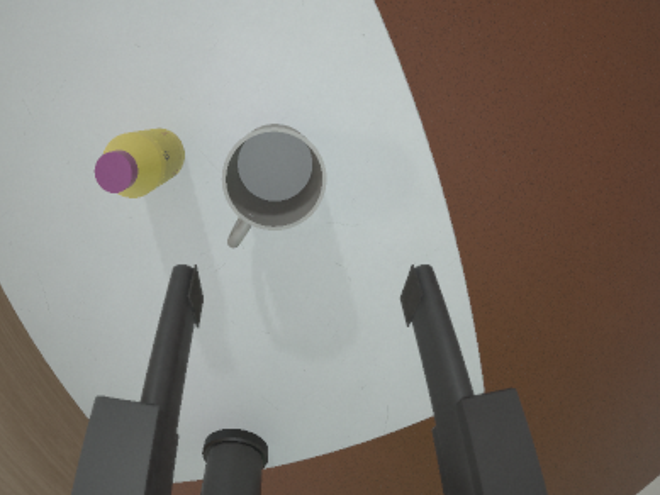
Query: How far do you reckon the bottle at (139,161) is from the mug at (272,180)?
Result: 137 mm
Query: which one closer to camera, point (404,326) or the bottle at (139,161)?
Result: the bottle at (139,161)
Query: How far is point (404,326) from point (83,172)?
Result: 394 mm
